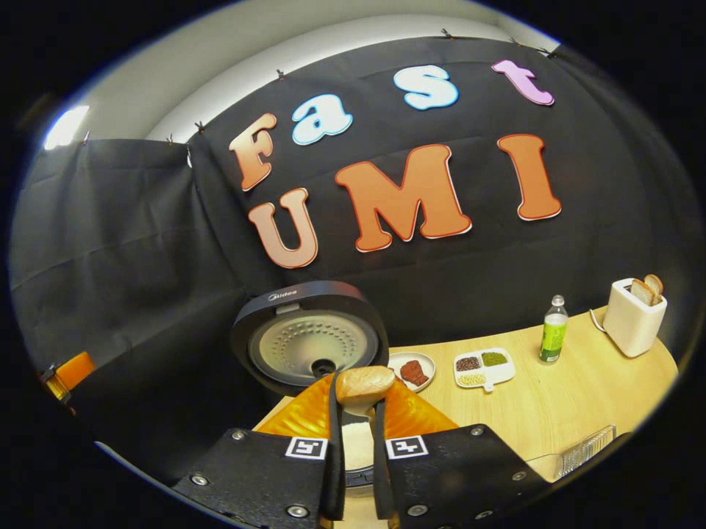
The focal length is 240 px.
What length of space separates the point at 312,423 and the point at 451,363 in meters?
0.641

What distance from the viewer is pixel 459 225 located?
0.631m

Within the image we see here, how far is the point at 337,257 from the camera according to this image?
79.8cm

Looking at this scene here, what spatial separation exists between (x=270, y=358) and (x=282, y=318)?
0.342 feet

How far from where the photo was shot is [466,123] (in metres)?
0.522

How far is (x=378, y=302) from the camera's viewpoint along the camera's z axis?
0.795 m

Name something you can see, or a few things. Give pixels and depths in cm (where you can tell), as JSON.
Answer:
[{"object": "wooden spoon", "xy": [364, 383], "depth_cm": 10.7}, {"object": "wooden table", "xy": [565, 397]}, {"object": "white toaster", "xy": [635, 316]}, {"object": "clear ribbed container", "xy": [579, 448]}, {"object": "divided white dish", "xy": [484, 367], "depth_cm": 49.6}, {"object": "green bottle", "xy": [552, 330]}]

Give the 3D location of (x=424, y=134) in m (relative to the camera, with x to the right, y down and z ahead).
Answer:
(0.214, -0.446, 0.581)

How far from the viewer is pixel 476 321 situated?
2.251ft

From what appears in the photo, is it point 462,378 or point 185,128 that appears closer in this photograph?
point 462,378

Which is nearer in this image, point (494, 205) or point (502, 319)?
point (494, 205)

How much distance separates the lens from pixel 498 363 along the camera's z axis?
488mm

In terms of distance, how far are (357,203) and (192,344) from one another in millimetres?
832

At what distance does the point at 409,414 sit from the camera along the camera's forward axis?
84mm

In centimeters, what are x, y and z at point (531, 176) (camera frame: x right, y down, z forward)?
(52.9, -30.1, 50.1)

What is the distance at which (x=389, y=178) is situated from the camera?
65.9 centimetres

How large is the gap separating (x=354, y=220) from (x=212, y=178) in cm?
73.6

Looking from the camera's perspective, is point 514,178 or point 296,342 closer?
point 296,342
